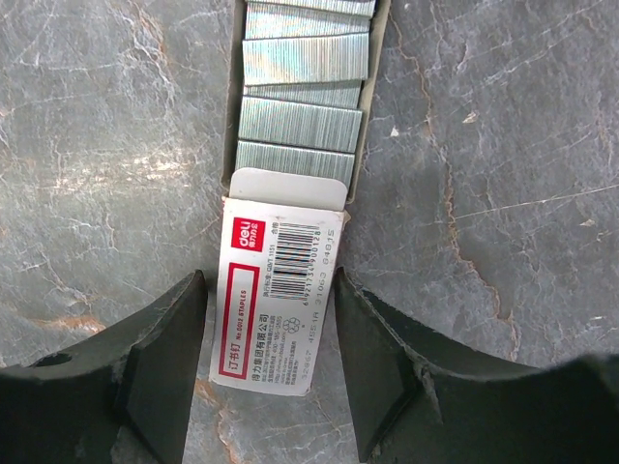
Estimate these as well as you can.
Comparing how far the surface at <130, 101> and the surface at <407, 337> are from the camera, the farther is the surface at <130, 101>.
